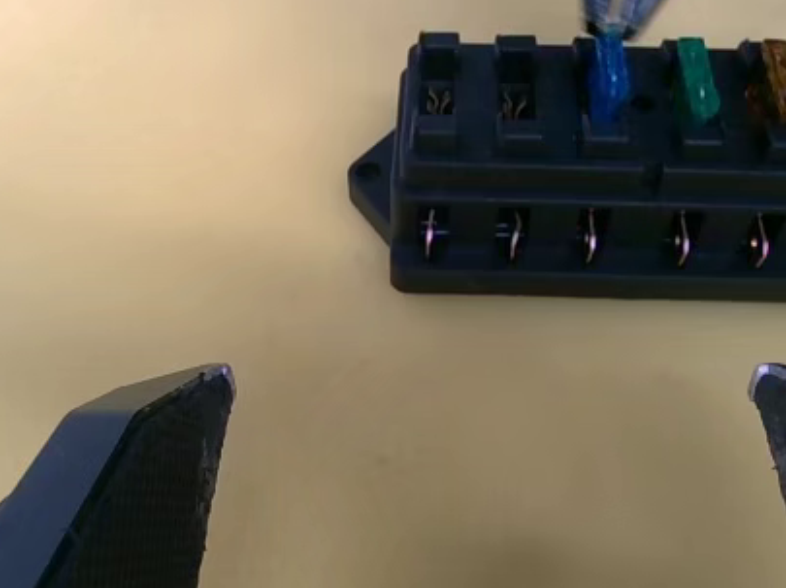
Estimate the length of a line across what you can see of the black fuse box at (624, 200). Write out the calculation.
True size ≈ 5.1 cm
Edge pixels: (622, 295), (629, 47)
Size in the image = sqrt((629 - 622)^2 + (295 - 47)^2) = 248 px
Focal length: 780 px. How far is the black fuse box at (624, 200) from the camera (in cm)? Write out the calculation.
Depth = focal length * true size / size in the image = 780 * 5.1 / 248 = 16.0 cm
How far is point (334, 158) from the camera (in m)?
0.187
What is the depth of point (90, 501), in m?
0.064
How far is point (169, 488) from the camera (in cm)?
8.0
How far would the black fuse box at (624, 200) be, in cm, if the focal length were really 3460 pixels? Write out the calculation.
Depth = focal length * true size / size in the image = 3460 * 5.1 / 248 = 71.2 cm
